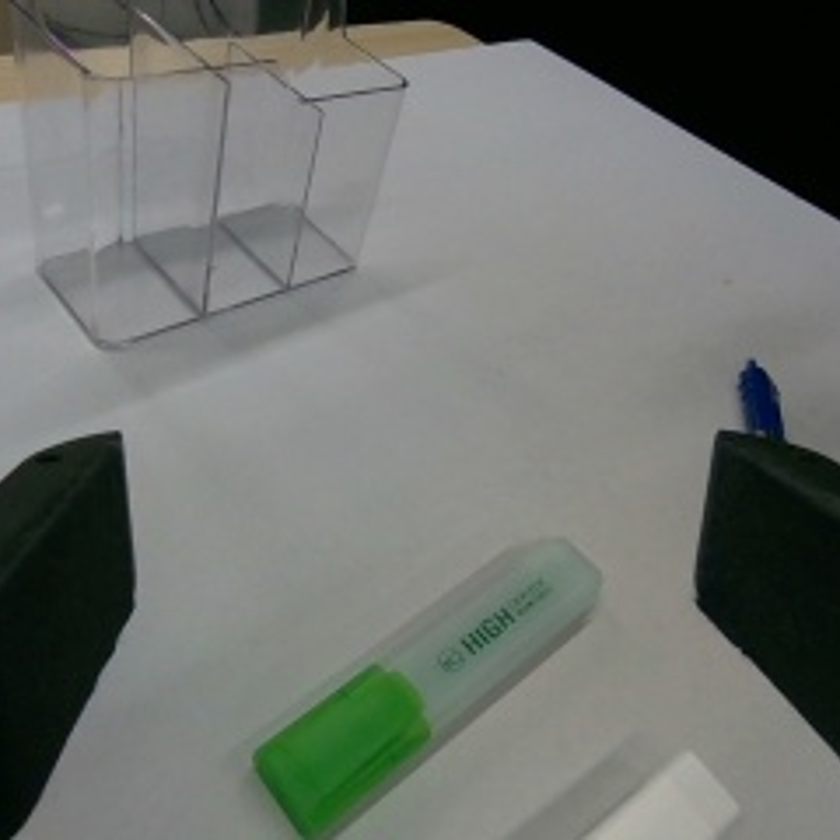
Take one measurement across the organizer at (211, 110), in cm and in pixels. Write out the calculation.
Physical span ≈ 13.0 cm
Edges: (29, 173), (379, 173)
Apparent span = 379 − 29 = 350 px
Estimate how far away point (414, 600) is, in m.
0.234
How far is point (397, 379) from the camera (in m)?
0.303
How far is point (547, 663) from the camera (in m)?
0.229
